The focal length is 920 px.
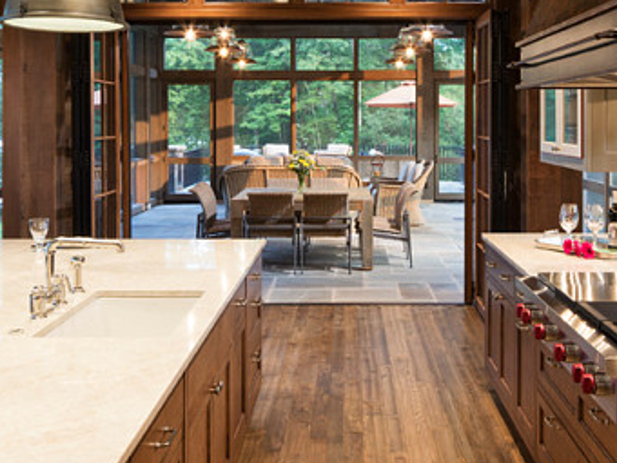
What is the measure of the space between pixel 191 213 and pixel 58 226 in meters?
8.45

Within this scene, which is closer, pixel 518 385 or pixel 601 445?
pixel 601 445

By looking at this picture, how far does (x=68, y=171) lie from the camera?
22.1 feet

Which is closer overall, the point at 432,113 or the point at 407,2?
the point at 407,2

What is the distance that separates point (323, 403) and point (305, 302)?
264 cm

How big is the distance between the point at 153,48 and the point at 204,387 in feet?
47.6

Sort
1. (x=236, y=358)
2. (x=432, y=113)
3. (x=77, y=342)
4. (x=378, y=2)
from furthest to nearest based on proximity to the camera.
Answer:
(x=432, y=113) → (x=378, y=2) → (x=236, y=358) → (x=77, y=342)

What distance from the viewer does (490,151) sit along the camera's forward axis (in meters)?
6.52

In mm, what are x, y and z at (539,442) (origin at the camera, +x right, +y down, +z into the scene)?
(840, 764, 3318)

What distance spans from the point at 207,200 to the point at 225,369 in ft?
18.7

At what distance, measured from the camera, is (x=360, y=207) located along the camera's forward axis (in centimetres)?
893

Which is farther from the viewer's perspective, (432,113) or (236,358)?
(432,113)

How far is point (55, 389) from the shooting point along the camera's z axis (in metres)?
1.91

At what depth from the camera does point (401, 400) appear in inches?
184

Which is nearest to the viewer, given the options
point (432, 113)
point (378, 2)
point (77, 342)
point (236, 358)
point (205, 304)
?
point (77, 342)

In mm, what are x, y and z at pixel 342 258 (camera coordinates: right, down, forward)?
(353, 284, 9625)

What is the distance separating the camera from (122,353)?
7.25 ft

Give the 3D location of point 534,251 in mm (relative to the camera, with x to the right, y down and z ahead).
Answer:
(1002, 89, 4060)

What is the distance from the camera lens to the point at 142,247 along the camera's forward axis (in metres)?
4.21

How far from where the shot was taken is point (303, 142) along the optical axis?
53.6 feet

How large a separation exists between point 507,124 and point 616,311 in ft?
12.8

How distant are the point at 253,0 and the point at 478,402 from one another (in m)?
3.48

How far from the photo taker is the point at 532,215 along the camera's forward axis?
6.31 m
